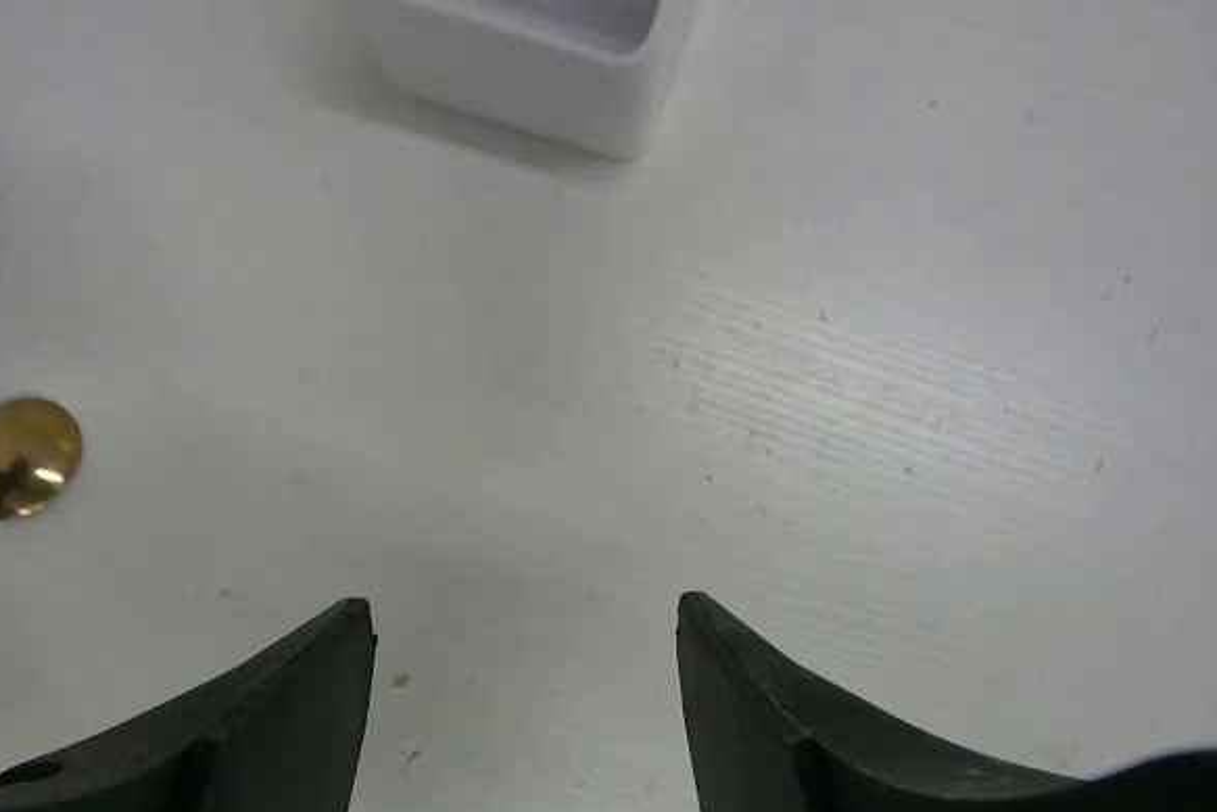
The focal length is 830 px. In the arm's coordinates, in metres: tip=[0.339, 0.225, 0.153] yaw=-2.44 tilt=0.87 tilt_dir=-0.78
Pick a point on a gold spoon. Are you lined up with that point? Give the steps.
Gold spoon: pixel (17, 458)
Where the gripper would land if lowered vertically: (578, 561)
Offset right in the picture ≈ -0.203 m
Offset up in the picture ≈ 0.038 m
Picture right, in the arm's axes = (cos(yaw), sin(yaw)) = (cos(-2.44), sin(-2.44)) = (-0.764, -0.645)
Picture up, in the arm's axes = (-sin(yaw), cos(yaw)) = (0.645, -0.764)
Move = offset right × picture right + offset up × picture up = -0.203 × (-0.764, -0.645) + 0.038 × (0.645, -0.764) = (0.180, 0.102) m
Target = tip + move = (0.339, 0.225) + (0.180, 0.102) = (0.519, 0.327) m
Length of the move = √(0.180² + 0.102²) = 0.207 m
Lined up (within 0.02 m)? 0.207 ≥ 0.02, so no
